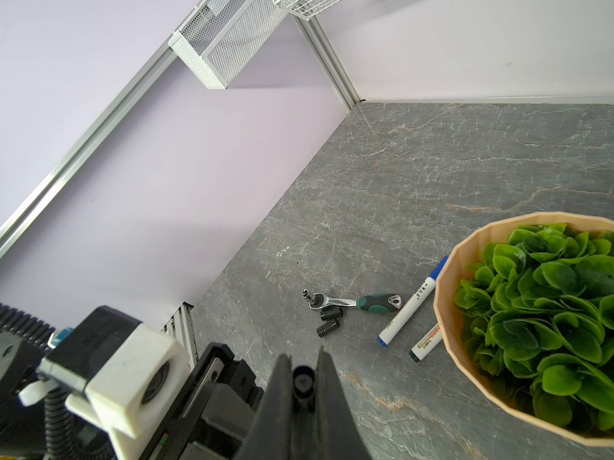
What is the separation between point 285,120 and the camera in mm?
673

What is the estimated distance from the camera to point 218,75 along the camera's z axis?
435 millimetres

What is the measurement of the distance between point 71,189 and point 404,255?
0.65 m

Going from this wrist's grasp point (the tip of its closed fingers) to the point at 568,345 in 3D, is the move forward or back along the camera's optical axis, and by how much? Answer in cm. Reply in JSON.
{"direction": "forward", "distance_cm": 6.0}

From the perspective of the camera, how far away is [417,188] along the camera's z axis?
43.9 cm

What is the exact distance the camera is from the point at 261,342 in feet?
1.57

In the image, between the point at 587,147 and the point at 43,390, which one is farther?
the point at 587,147

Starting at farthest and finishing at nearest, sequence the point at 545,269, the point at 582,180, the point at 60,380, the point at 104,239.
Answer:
the point at 104,239 → the point at 582,180 → the point at 545,269 → the point at 60,380

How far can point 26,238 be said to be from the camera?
1.657ft

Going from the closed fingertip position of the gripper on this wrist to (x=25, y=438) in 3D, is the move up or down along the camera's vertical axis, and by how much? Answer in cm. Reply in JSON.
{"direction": "down", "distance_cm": 6.8}

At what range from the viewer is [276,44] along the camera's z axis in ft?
1.98

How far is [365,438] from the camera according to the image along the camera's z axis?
306mm

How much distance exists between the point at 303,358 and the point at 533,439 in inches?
10.49

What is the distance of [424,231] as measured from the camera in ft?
1.28

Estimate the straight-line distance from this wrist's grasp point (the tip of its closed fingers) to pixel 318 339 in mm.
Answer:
333

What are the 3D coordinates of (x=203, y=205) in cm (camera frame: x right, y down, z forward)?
(-26.0, -5.8, 64.4)

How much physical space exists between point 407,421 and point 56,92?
72.7cm

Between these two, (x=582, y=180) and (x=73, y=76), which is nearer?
(x=582, y=180)

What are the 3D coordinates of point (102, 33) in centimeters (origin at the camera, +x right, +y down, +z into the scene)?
(-37.7, -33.8, 45.6)

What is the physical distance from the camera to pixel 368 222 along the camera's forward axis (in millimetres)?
465

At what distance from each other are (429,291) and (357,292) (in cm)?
10.8

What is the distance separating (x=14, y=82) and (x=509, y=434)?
817mm

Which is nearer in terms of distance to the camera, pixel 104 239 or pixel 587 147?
pixel 587 147

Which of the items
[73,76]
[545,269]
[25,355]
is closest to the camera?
[25,355]

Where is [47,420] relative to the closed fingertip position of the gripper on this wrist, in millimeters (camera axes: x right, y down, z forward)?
(-126, 41, 33)

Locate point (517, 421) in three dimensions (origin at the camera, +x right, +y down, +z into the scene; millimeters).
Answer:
(189, 162, 242)

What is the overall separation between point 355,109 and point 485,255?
572mm
